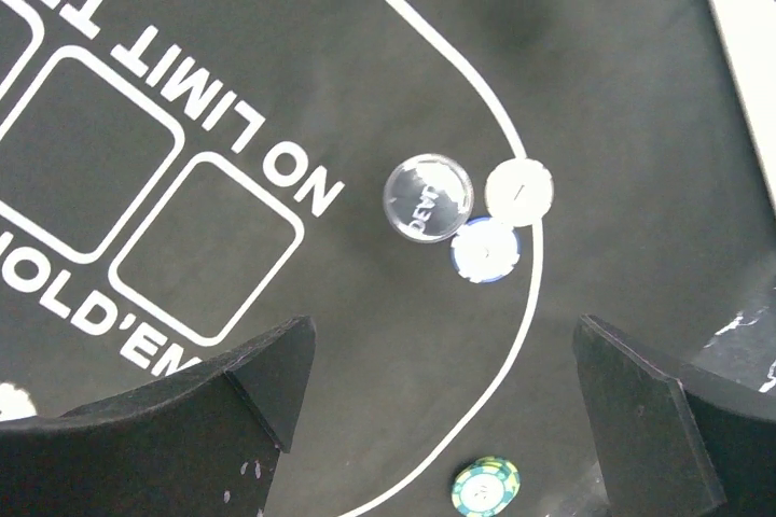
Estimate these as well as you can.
The white chip at (520,182) has a width of 0.041 m.
